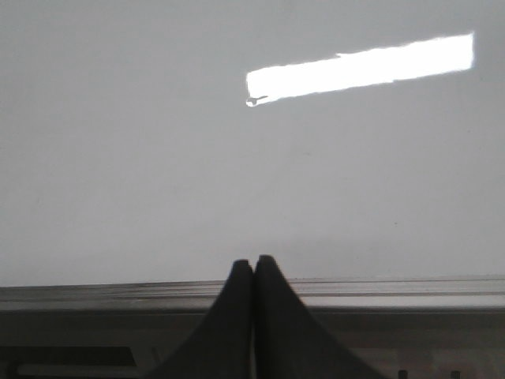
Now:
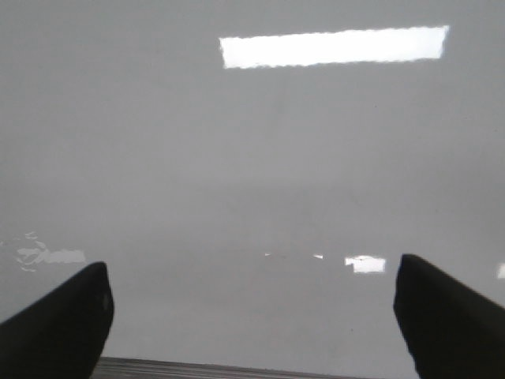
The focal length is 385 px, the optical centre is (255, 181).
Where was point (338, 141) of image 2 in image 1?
[356, 20]
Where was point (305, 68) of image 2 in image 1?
out of view
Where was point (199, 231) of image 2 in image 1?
[212, 137]
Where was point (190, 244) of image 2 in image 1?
[204, 151]
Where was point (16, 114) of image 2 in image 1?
[30, 50]
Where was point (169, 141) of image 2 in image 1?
[177, 51]
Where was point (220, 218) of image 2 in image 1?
[234, 120]
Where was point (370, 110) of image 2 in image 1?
out of view
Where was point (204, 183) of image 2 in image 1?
[215, 87]
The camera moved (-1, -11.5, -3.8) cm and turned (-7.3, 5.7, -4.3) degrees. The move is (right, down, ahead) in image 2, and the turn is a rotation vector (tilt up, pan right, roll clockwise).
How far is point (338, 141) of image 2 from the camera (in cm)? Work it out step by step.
In image 1: (356, 20)
Lens distortion: small
Corrected for the turn = (356, 20) rotated by (7.3, -5.7, 4.3) degrees = (335, -29)
Shift in y = -29 - 141 = -170 px
Pixels from centre = -29 - 181 = -210 px
Depth = (focal length · move down - pixels from centre · move ahead) / shift = (385 · (-11.5) - (-210) · (-3.8)) / (-170) = (-4427.5 - 798) / (-170) = -5225.5 / (-170) = 30.7 cm
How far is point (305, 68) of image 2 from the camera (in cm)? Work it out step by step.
In image 1: out of view, so can't triangulate
Depth ≈ 31.4 cm
